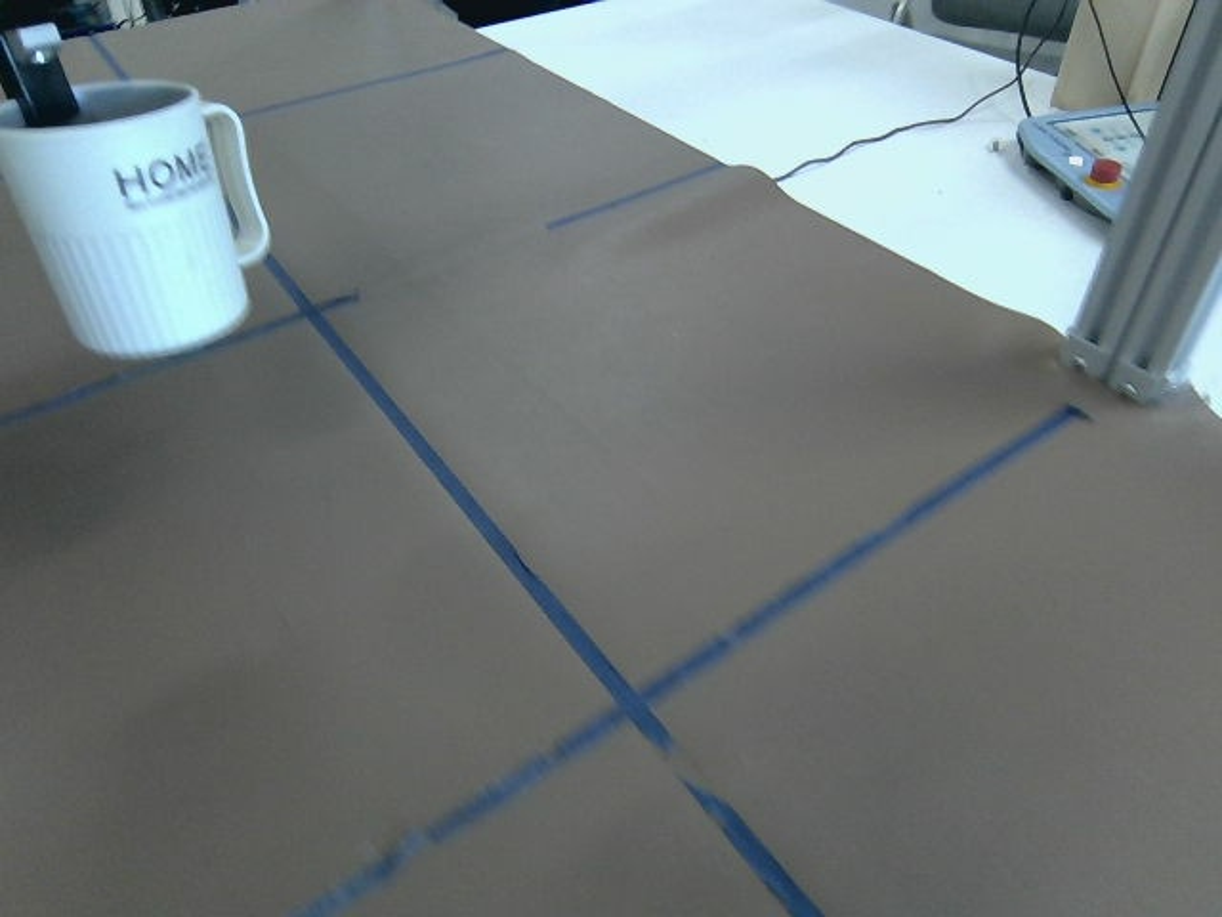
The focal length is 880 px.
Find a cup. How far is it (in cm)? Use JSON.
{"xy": [134, 195], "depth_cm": 37.7}
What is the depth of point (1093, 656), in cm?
41.6
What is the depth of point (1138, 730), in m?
0.387
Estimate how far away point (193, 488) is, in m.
0.514
